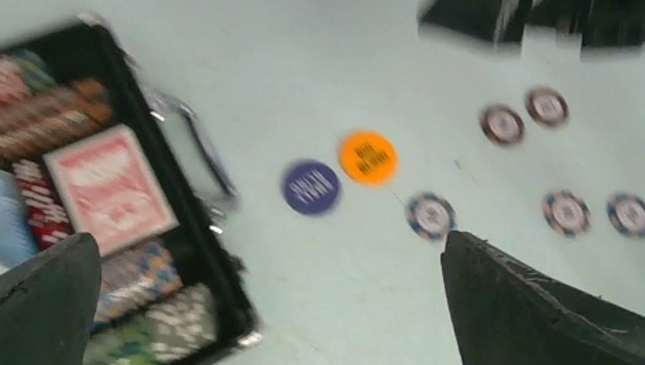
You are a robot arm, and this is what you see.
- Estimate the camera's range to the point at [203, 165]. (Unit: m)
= 0.477
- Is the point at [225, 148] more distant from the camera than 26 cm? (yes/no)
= Yes
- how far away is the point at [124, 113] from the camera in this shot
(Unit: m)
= 0.453
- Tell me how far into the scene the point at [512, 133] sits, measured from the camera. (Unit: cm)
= 54.1
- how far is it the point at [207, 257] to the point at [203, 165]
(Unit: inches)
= 3.8
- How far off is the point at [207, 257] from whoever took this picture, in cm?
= 40.9
